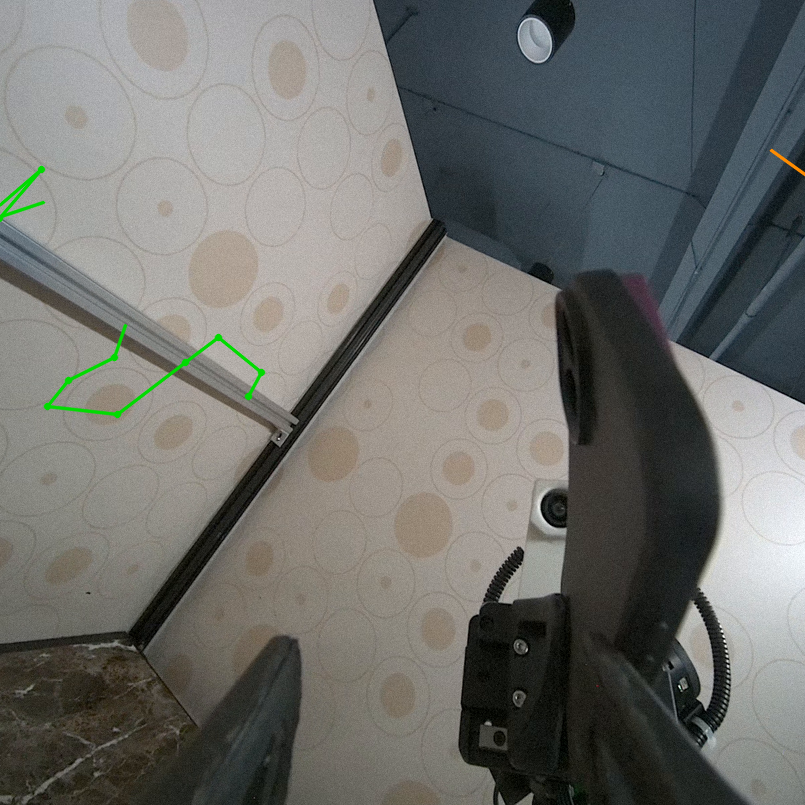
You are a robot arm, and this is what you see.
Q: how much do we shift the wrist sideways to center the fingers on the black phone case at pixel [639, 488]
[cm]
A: right 3.7
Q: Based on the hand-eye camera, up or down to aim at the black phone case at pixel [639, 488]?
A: up
